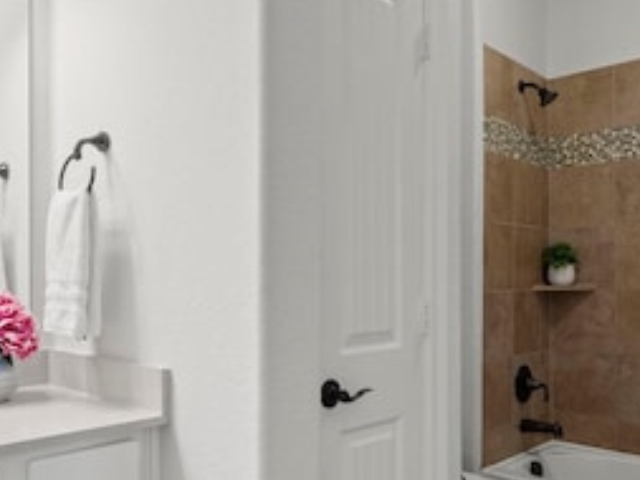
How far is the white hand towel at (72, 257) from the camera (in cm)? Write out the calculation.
Endpoints: (76, 189), (68, 343)
Physical size ≈ 36.8 cm
Size in pixels = √((76 - 68)² + (343 - 189)²) = 154 px
Focal length ≈ 680 px
Depth = focal length × physical size / size in pixels = 680 × 36.8 / 154 = 162.5 cm
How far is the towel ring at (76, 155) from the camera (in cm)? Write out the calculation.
Endpoints: (56, 180), (111, 138)
Physical size ≈ 17.1 cm
Size in pixels = √((111 - 56)² + (180 - 138)²) = 69 px
Depth = focal length × physical size / size in pixels = 680 × 17.1 / 69 = 168.5 cm
